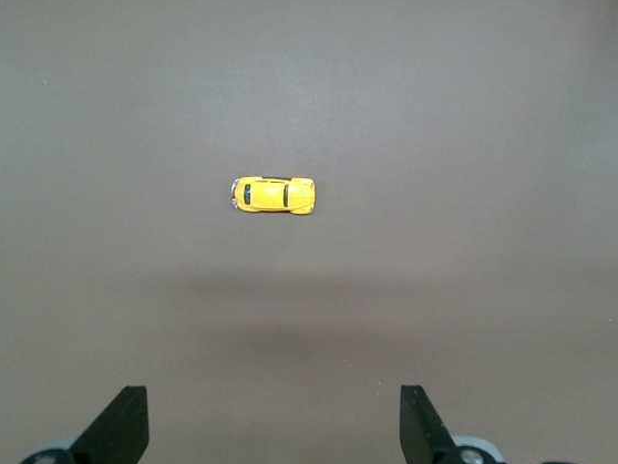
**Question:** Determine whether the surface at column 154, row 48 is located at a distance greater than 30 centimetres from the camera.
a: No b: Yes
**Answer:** b: Yes

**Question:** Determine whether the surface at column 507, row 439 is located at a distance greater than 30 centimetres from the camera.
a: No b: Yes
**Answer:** b: Yes

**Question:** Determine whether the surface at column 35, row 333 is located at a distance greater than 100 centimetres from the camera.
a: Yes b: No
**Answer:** b: No

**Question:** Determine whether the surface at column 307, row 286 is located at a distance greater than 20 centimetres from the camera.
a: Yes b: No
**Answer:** a: Yes

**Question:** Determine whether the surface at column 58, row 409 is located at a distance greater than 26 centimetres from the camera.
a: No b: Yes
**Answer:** b: Yes

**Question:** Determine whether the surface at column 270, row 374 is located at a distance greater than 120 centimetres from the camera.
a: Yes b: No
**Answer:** b: No

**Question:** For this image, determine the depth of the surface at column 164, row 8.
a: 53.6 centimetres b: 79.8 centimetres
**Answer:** a: 53.6 centimetres

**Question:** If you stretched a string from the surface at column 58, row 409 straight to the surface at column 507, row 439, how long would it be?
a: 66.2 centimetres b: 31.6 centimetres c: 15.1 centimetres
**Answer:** a: 66.2 centimetres

